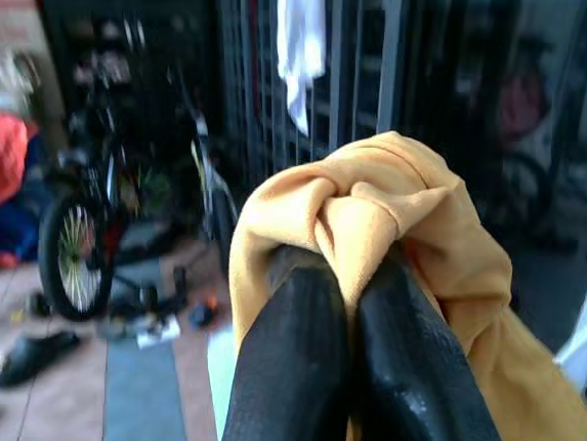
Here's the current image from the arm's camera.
(1) I want to know how far point (374, 244) is from point (338, 179). I need it in mm.
Solution: 22 millimeters.
(2) Let me know the depth of point (374, 244).
1: 51 millimeters
2: 71 millimeters
Solution: 2
(3) Estimate how far from the lens point (367, 111) is.
1: 625 millimeters
2: 962 millimeters
Solution: 2
(4) Give me the depth of point (478, 271).
1: 400 millimeters
2: 56 millimeters
3: 108 millimeters
4: 208 millimeters
Solution: 3
(5) Looking from the camera, how much further away is point (48, 215) than point (325, 262)?
1: 1005 millimeters
2: 98 millimeters
3: 463 millimeters
4: 213 millimeters
Solution: 1
(6) From where the camera stands, is point (331, 40) or point (338, 179) closer?
1: point (331, 40)
2: point (338, 179)
Solution: 2
